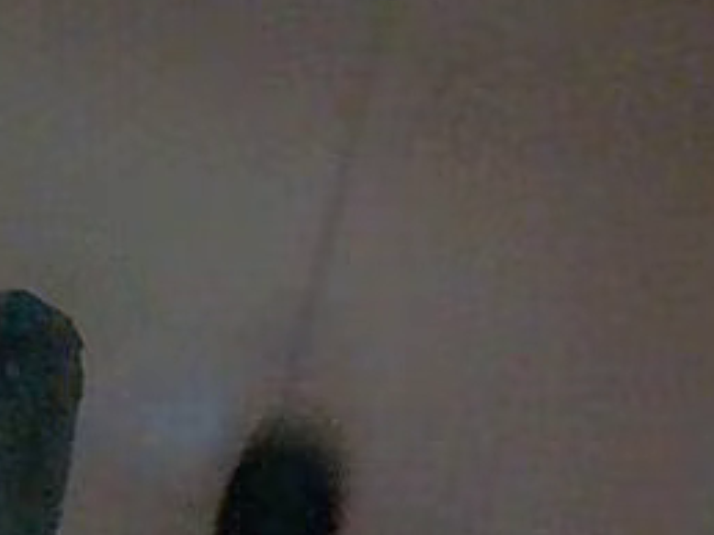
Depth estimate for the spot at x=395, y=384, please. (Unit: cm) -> 66 cm.
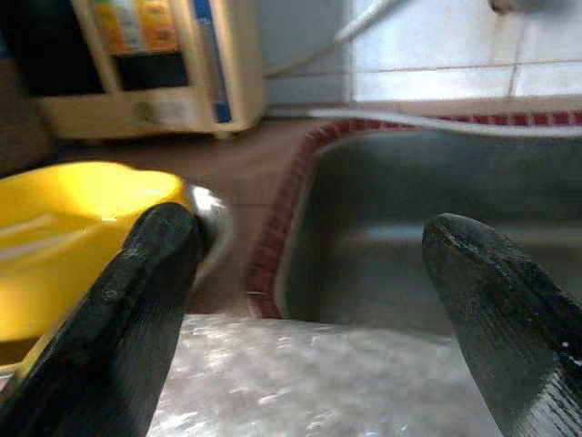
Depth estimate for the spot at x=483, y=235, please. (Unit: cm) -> 8 cm.
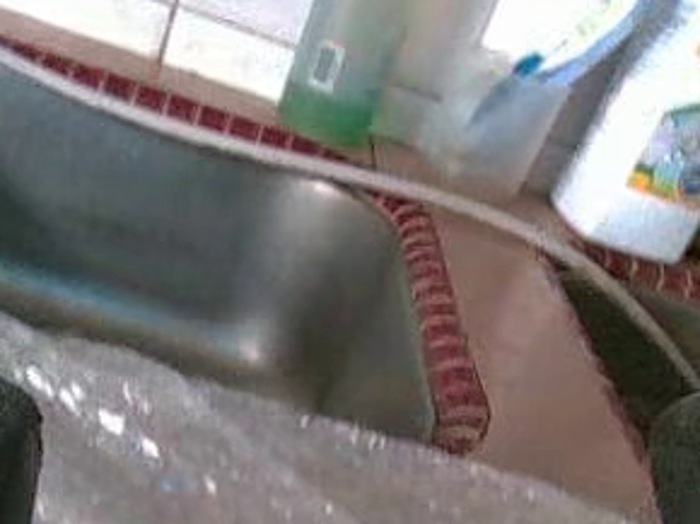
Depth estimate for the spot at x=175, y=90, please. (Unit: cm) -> 59 cm.
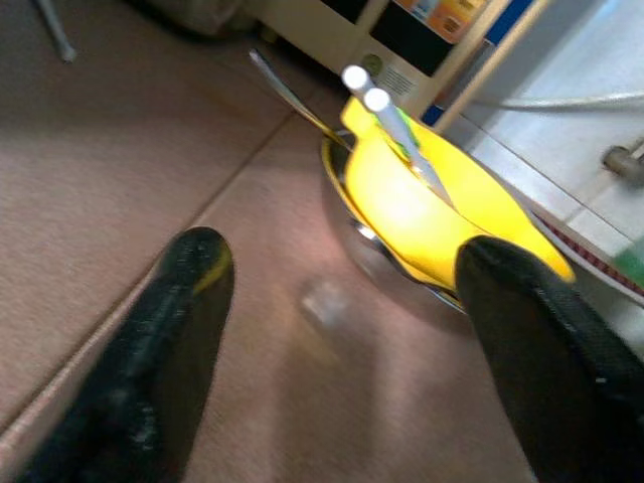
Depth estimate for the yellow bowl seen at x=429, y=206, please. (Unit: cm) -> 17 cm.
